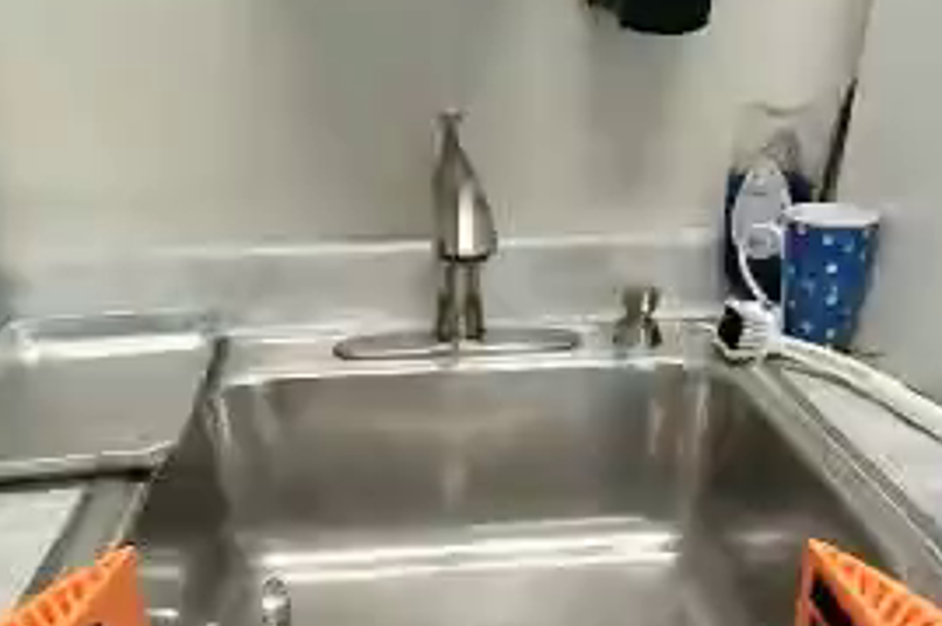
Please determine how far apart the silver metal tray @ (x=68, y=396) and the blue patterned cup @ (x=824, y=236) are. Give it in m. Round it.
0.74
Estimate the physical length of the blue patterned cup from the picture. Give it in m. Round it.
0.14
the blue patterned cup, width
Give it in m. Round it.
0.08
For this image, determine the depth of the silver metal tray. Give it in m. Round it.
0.79
